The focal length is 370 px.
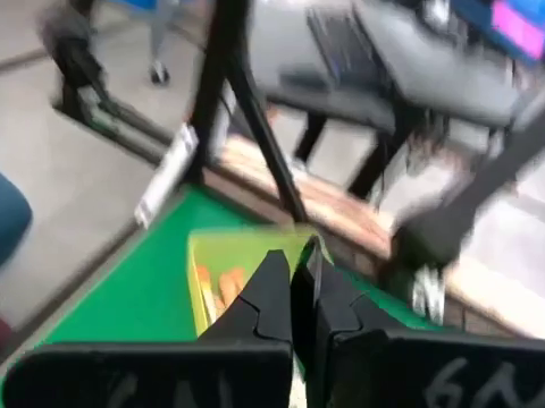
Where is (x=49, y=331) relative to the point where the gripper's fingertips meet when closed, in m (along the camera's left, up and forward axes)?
(0.248, -0.121, 0.276)

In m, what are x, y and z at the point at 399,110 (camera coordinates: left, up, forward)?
(-0.288, 0.215, 0.865)

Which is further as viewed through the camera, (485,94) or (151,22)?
(151,22)

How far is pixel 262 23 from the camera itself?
40.04 inches

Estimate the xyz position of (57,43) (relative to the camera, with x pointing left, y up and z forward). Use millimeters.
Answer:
(315, 235, 516)

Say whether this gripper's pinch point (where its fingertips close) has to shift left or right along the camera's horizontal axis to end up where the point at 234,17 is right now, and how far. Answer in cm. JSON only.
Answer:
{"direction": "left", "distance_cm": 4.7}

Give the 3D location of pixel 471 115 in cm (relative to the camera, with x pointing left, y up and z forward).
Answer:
(-44.9, 20.1, 86.1)

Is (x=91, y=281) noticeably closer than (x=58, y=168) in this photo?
Yes

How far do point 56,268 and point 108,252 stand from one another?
0.920 m

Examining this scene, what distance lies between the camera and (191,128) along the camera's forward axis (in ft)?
1.727

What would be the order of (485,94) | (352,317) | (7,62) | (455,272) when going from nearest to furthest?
(352,317) → (455,272) → (485,94) → (7,62)

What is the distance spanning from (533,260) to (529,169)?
2275 mm

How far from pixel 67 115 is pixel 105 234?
0.853 metres

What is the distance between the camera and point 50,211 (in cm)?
135.5

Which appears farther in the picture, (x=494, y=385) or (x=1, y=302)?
(x=1, y=302)

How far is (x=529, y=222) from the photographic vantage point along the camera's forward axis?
8.586 feet

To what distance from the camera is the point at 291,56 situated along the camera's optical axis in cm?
91.8

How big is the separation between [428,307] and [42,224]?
1315mm

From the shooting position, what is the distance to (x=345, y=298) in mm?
75

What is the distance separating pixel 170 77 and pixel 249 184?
5.603 feet

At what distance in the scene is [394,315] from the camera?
1.839 ft

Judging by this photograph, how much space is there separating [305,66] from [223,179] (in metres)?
0.390

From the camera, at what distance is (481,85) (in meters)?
0.997

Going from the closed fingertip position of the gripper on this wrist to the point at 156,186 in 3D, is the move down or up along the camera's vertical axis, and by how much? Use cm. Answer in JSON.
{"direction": "up", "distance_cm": 4.5}

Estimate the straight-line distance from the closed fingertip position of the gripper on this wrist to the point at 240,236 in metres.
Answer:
0.374

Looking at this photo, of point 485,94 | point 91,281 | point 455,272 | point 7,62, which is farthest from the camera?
point 7,62

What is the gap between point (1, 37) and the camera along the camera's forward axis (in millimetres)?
1969
